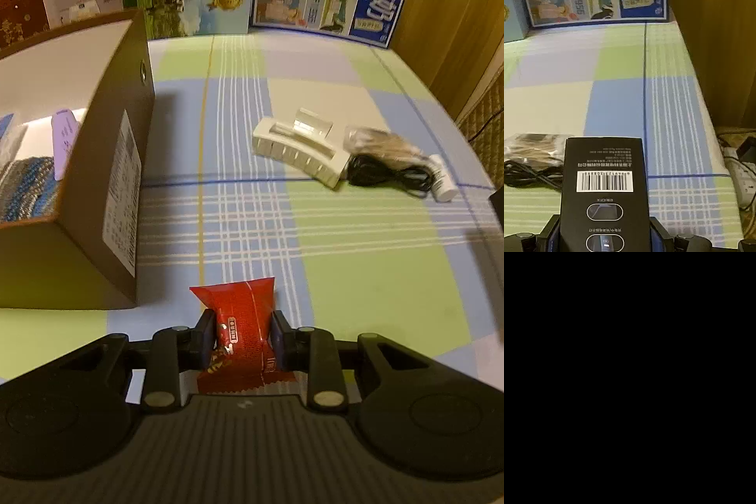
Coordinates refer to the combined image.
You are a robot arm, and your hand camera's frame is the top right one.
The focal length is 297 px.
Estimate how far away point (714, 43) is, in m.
0.68
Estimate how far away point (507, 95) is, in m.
0.44
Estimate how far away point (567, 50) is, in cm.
50.3
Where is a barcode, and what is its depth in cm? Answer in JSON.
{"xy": [605, 182], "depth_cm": 13.3}
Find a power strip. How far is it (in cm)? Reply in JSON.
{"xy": [749, 179], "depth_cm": 61.2}
